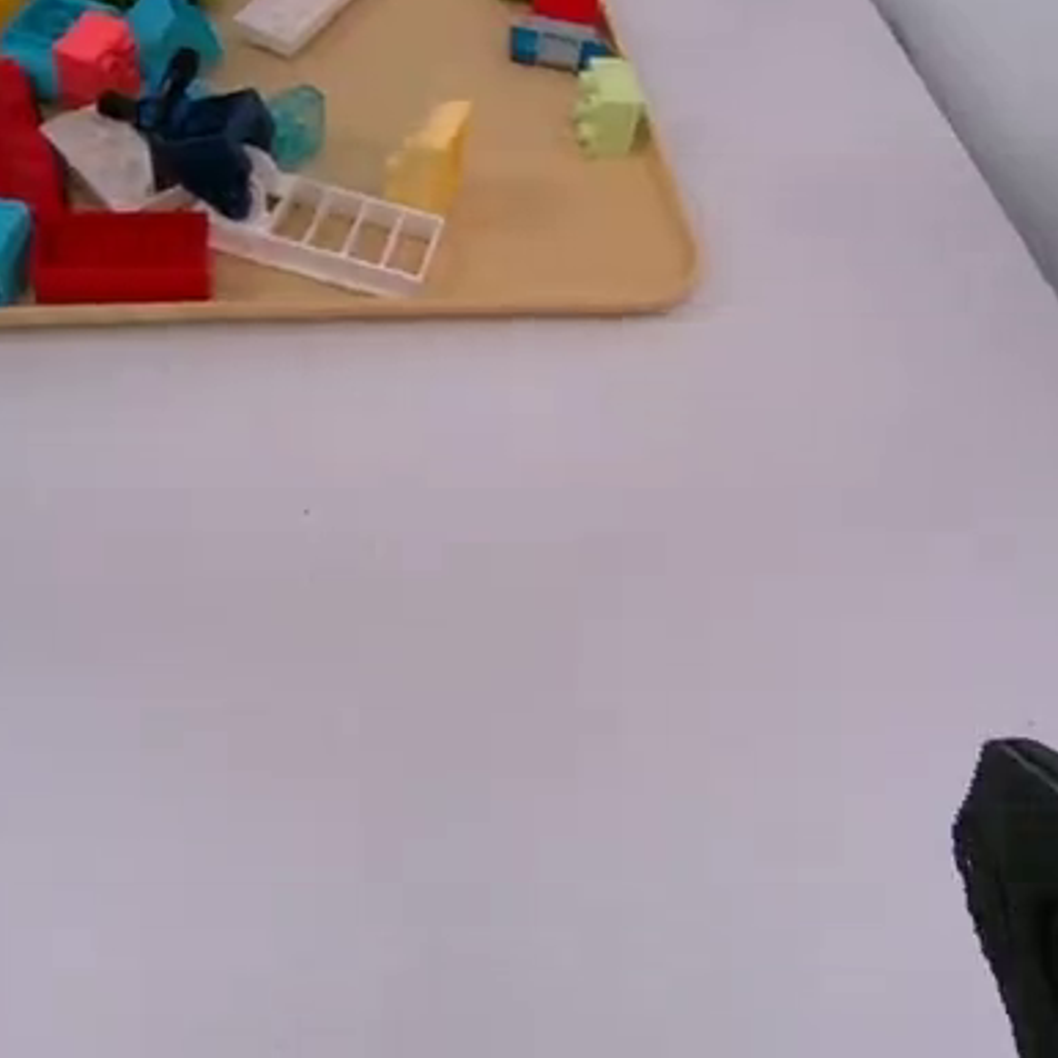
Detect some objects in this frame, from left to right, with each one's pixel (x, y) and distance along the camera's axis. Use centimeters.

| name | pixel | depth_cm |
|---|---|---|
| red toy block | [78, 256] | 39.5 |
| red toy block | [97, 56] | 45.1 |
| dark blue toy figure | [198, 146] | 40.4 |
| blue toy block | [300, 111] | 45.2 |
| white toy block | [360, 242] | 44.4 |
| yellow toy block | [426, 171] | 44.5 |
| blue toy block | [535, 39] | 52.9 |
| light green toy block | [607, 111] | 48.6 |

